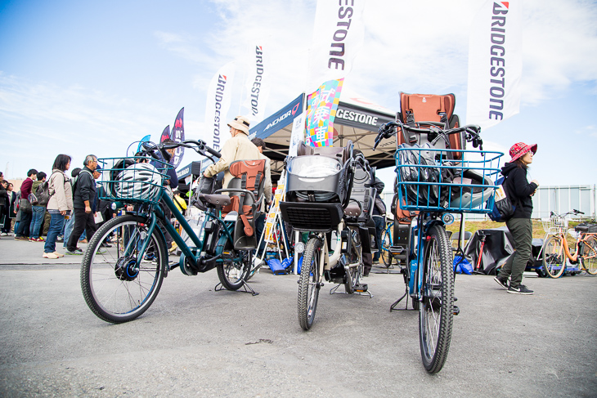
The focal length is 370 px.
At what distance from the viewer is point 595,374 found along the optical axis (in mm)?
2105

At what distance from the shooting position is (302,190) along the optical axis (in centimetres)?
298

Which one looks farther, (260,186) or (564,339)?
(260,186)

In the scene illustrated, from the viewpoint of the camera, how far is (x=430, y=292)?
7.84ft

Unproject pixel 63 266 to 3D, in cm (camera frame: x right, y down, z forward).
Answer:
(-369, 105, 577)

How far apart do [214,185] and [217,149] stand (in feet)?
25.1

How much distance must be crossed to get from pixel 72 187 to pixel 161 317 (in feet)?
18.6

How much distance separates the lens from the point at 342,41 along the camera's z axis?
7.49m

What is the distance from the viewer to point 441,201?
2537 millimetres

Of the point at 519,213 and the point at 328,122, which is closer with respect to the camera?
the point at 519,213

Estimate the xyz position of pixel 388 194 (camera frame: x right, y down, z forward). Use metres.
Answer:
(4.97, -0.23, 20.22)

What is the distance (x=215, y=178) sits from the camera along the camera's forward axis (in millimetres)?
4422

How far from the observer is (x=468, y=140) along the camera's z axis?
3.26m

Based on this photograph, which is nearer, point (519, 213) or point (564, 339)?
point (564, 339)

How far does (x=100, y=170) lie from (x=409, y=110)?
318 cm

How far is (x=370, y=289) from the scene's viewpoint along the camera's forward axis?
5027 millimetres

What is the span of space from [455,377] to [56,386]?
80.7 inches

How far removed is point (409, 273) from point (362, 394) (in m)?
1.57

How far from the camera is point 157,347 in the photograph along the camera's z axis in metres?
2.34

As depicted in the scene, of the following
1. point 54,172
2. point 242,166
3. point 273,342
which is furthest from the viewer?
point 54,172

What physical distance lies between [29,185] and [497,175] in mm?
11852

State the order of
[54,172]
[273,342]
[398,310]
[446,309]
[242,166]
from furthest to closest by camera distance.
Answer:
[54,172]
[242,166]
[398,310]
[273,342]
[446,309]

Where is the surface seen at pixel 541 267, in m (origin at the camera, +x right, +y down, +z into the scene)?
(4.83, 1.37, 7.30)
